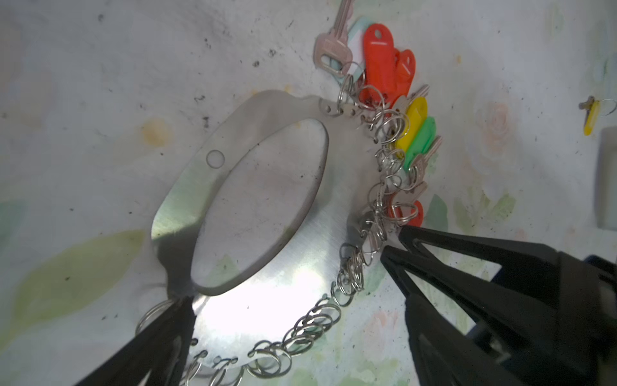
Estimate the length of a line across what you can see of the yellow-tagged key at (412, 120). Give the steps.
Real size ≈ 4.3 cm
Edges: (399, 148), (424, 98)
Apparent size = √((424 - 399)² + (148 - 98)²) = 56 px
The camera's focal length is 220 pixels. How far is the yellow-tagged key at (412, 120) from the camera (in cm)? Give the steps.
Depth = focal length × real size / apparent size = 220 × 4.3 / 56 = 16.9 cm
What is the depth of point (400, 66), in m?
0.155
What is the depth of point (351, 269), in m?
0.158
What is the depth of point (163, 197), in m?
0.108
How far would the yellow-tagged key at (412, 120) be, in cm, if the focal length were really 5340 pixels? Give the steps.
Depth = focal length × real size / apparent size = 5340 × 4.3 / 56 = 410.0 cm
